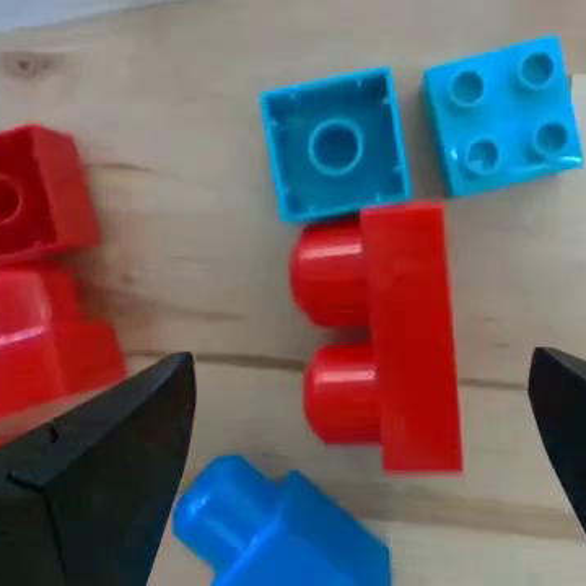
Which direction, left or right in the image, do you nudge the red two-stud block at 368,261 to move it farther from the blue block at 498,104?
left

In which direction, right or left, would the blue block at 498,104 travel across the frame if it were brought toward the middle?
left

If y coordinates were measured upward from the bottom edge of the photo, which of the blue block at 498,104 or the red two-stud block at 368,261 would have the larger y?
the blue block

